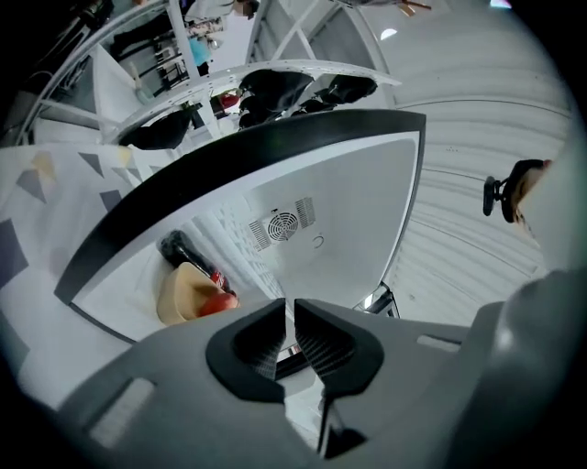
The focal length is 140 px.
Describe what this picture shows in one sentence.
A gripper with black fingers is in front of an open white compartment with a round vent, holding a dark bottle and a beige container with something red by it.
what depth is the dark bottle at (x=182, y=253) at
roughly 222 millimeters
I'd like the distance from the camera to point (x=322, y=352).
roughly 74 millimeters
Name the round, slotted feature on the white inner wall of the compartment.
A vent grille
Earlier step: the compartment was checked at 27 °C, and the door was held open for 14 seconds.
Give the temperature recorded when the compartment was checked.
27 °C
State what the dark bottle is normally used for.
Holding a drink
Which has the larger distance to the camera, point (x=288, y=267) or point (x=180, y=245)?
point (x=288, y=267)
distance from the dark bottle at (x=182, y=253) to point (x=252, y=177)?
roughly 249 millimeters
